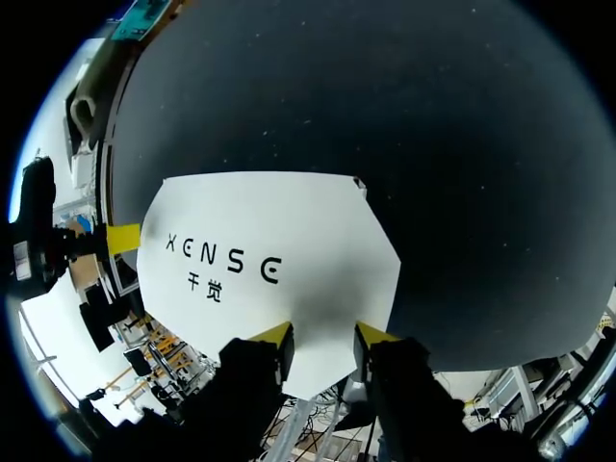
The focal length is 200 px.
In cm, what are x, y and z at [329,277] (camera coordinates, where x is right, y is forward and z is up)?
(0.6, 12.7, -2.0)

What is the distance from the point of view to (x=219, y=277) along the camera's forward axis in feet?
0.475

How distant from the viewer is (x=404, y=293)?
15.6 centimetres

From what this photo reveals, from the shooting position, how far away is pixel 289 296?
0.132 meters

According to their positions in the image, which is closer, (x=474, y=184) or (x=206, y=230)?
(x=474, y=184)

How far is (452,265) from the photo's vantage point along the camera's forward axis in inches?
5.39

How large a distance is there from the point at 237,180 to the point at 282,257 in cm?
7.3

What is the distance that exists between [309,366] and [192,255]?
133 mm

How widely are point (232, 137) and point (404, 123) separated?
15.9 centimetres

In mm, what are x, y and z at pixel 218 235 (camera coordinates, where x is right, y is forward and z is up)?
(-81, 147, 8)

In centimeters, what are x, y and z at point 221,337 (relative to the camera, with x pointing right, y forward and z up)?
(-8.4, 14.3, -7.7)

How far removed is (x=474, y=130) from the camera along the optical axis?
0.102 meters

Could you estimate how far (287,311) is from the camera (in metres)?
0.132

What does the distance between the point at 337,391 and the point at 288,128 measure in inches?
48.69

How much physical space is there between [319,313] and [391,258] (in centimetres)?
5.8

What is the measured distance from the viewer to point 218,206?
0.149m

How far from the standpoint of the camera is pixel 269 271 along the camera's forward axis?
136 millimetres

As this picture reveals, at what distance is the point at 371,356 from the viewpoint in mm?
78

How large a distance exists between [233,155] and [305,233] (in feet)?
0.393

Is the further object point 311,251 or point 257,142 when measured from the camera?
point 257,142

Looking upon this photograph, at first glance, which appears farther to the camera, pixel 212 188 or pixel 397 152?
pixel 212 188
